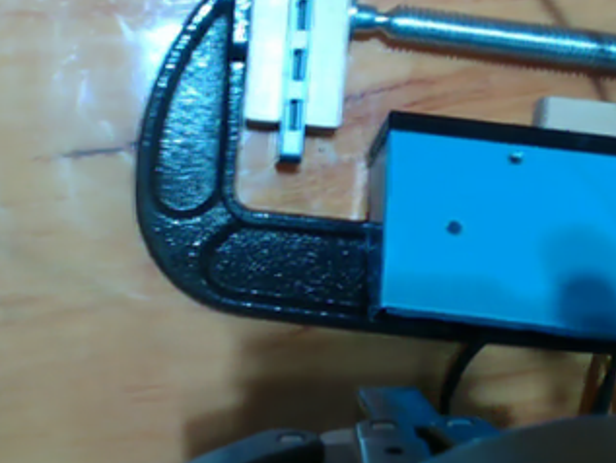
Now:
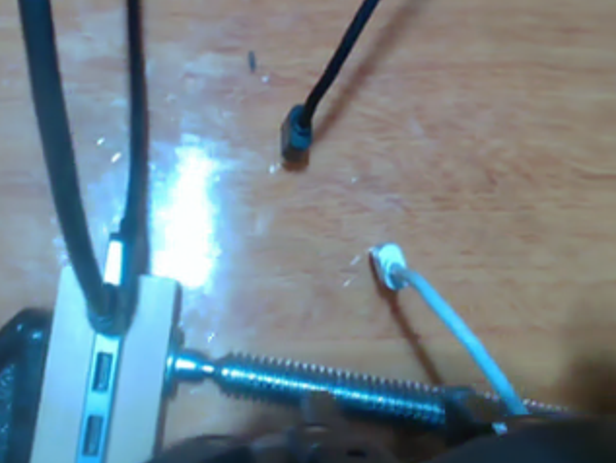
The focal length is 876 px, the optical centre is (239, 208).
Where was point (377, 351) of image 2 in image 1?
[514, 7]
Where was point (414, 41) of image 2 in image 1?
out of view
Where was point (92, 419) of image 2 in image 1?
[298, 51]
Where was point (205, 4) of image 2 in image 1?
out of view
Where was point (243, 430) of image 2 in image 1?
[405, 76]
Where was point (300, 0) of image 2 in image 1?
out of view
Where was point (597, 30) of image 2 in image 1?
out of view
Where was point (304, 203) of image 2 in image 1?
out of view
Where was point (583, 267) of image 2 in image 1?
out of view
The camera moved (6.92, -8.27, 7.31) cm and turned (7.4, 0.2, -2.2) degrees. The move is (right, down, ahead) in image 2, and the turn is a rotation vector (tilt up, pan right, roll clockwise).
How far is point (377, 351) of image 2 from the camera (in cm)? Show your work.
Same point in image 1: (514, 7)
Lens distortion: small
Without the rotation = (514, 7) rotated by (-7.4, -0.2, 2.2) degrees = (510, 134)
Parallax in y = 134 − 351 = -217 px
Pixels from centre = 134 − 208 = -74 px
Depth = (focal length × move down − pixels from centre × move ahead) ÷ parallax = (876 × (-8.27) − (-74) × 7.31) ÷ (-217) = (-7244.52 − (-540.94)) ÷ (-217) = -6703.58 ÷ (-217) = 30.9 cm
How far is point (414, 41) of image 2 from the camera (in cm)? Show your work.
Same point in image 1: out of view, so can't triangulate
Estimated depth ≈ 32.8 cm
